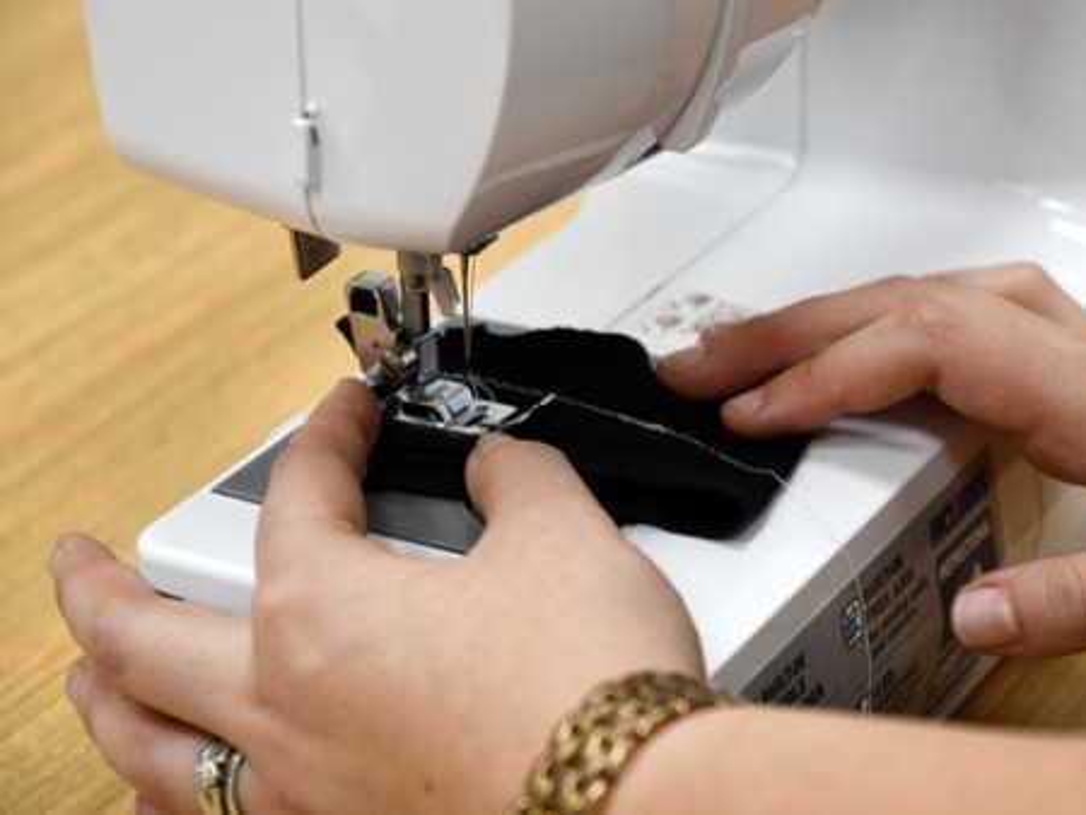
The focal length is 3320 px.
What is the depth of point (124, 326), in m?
0.821
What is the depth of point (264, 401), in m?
0.792
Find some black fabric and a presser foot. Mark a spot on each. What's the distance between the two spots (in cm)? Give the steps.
Black fabric: pixel (599, 440), depth ≈ 63.0 cm
Presser foot: pixel (447, 408), depth ≈ 63.6 cm
Gap in the image plane ≈ 3.0 cm
Depth gap = 63.6 - 63.0 = 0.6 cm
Total distance = √(gap in the image plane² + depth gap²) = √(3.0² + 0.6²) = 3.1 cm
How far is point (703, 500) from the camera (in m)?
0.618
